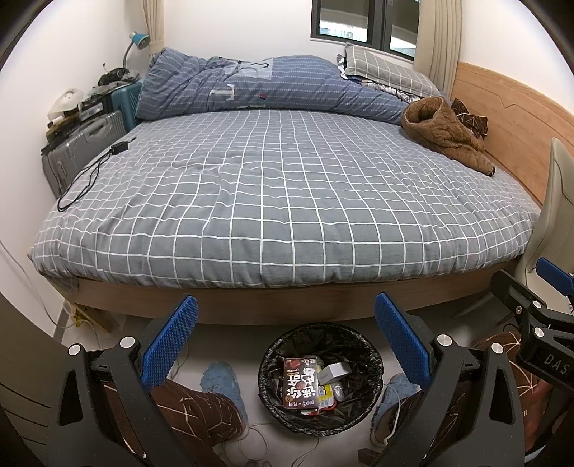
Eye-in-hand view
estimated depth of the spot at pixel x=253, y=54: 39.9 in
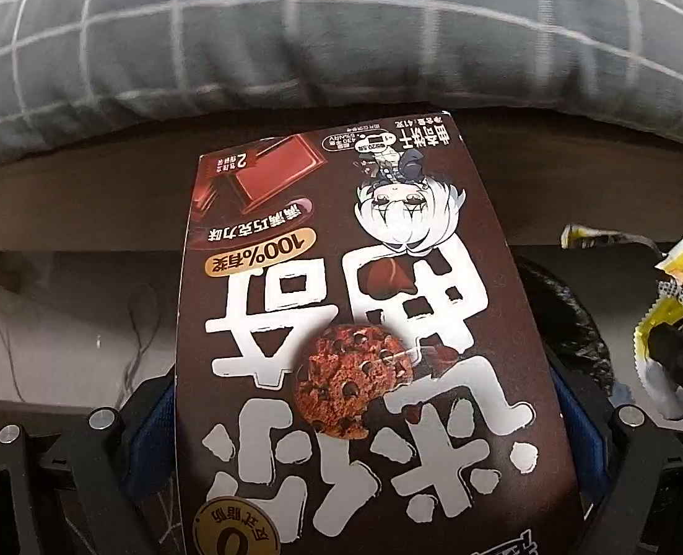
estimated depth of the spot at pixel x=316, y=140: 4.5 in
